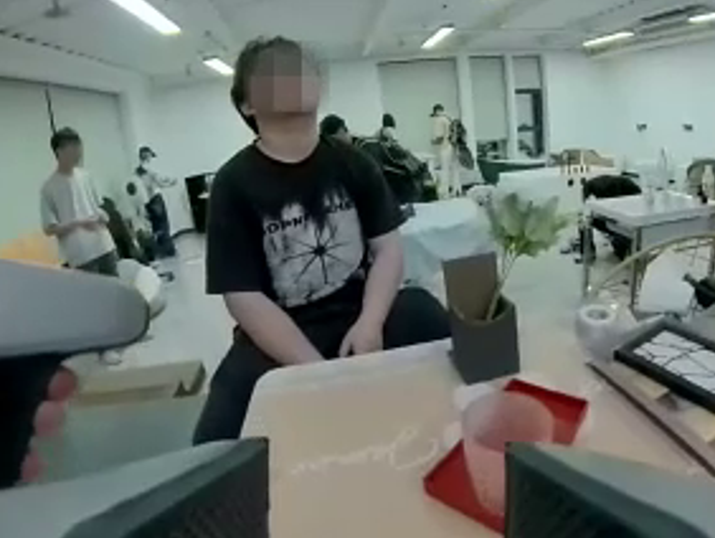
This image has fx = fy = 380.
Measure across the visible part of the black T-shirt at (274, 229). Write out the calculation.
Real size ≈ 43.8 cm
Opposite edges: (209, 229), (394, 229)
Size in the image = 394 − 209 = 185 px
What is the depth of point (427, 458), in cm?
38.1
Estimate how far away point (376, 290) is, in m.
0.90
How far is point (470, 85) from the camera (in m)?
4.66
